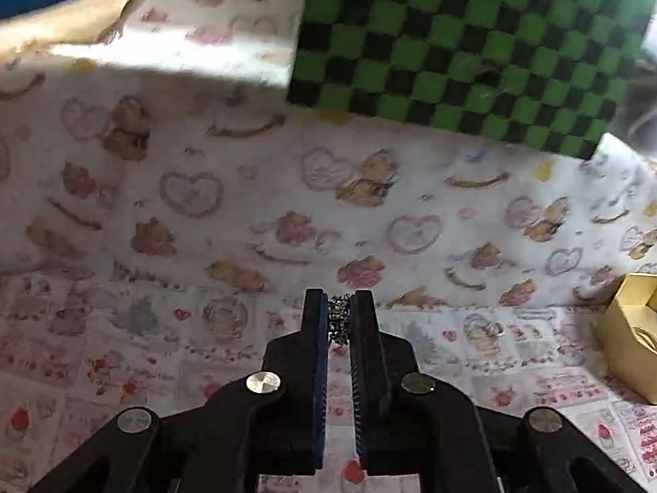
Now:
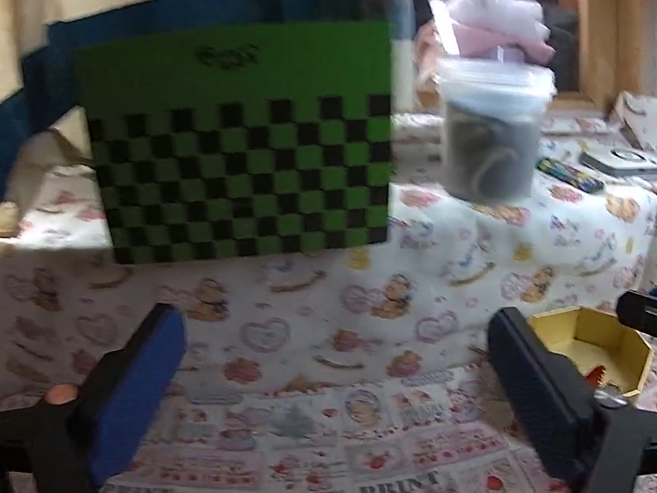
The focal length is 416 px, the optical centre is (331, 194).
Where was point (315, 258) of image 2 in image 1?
[510, 156]
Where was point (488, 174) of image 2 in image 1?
[645, 124]
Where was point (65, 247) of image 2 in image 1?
[183, 71]
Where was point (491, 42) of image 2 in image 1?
hidden
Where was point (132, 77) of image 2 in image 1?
out of view
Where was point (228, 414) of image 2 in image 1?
hidden
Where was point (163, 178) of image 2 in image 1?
[414, 4]
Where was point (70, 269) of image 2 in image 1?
[183, 103]
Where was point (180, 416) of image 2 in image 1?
[276, 322]
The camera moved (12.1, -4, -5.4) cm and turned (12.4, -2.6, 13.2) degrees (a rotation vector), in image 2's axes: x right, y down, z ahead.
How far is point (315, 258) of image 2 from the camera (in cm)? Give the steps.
Match in image 1: (510, 156)
Lens distortion: too large to triangulate
Estimated depth ≈ 27.6 cm
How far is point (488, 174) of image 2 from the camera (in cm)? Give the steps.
Match in image 1: (645, 124)
Lens distortion: too large to triangulate
Estimated depth ≈ 30.0 cm
